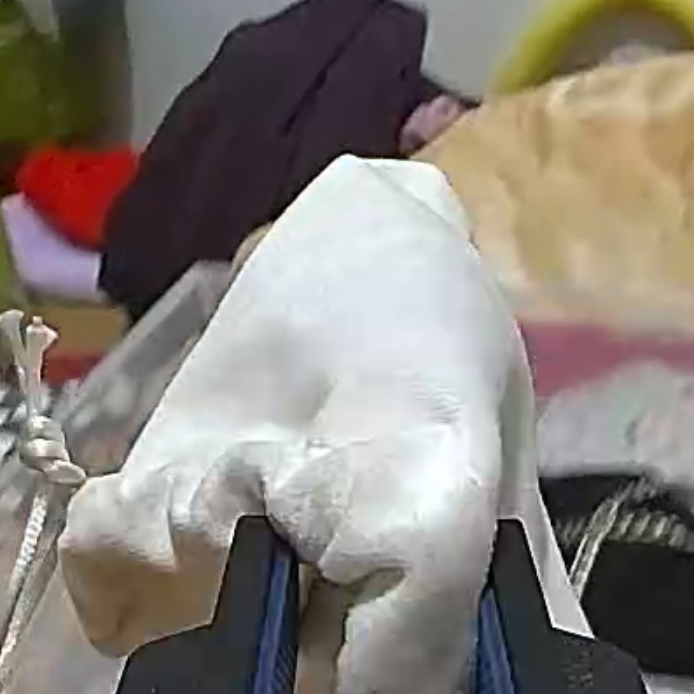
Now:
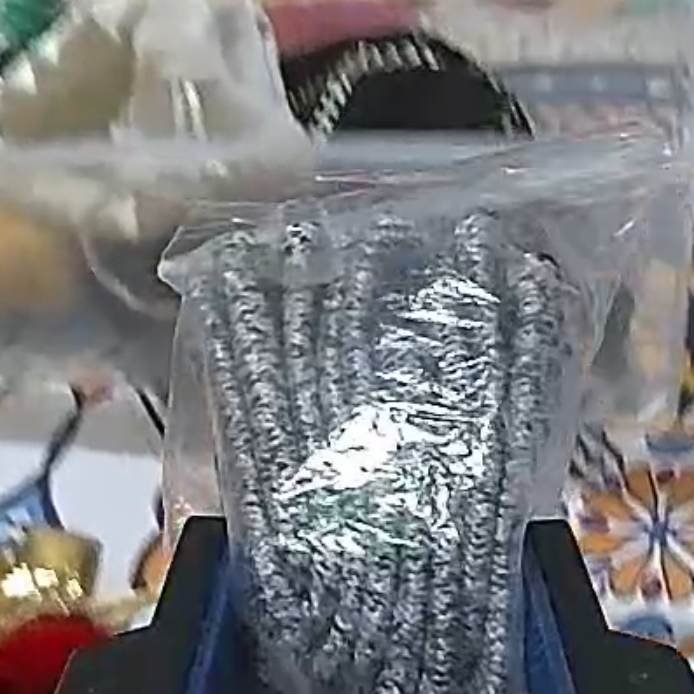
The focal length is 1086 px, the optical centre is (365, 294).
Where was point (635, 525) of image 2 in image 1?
out of view
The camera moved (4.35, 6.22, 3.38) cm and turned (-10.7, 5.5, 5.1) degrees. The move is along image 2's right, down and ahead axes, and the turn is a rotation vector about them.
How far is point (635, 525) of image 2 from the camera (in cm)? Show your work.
Same point in image 1: out of view, so can't triangulate
Estimated depth ≈ 20.9 cm
